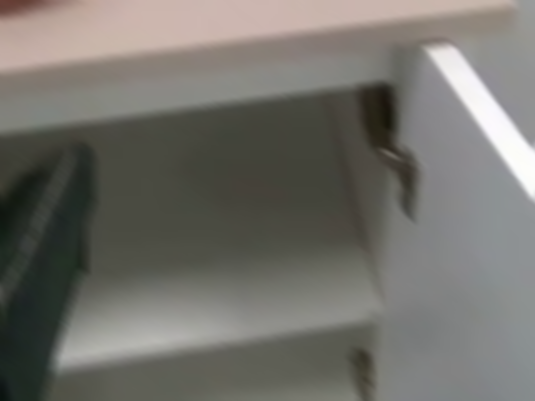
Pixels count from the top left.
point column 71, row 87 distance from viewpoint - 17 inches.
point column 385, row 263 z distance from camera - 26 inches.
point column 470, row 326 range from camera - 19 inches.
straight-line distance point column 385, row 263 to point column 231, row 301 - 7 inches.
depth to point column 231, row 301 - 29 inches.
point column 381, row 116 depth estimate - 22 inches.
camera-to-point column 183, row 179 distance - 33 inches.
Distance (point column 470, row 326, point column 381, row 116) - 6 inches.
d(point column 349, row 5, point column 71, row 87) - 7 inches.
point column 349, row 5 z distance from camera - 17 inches.
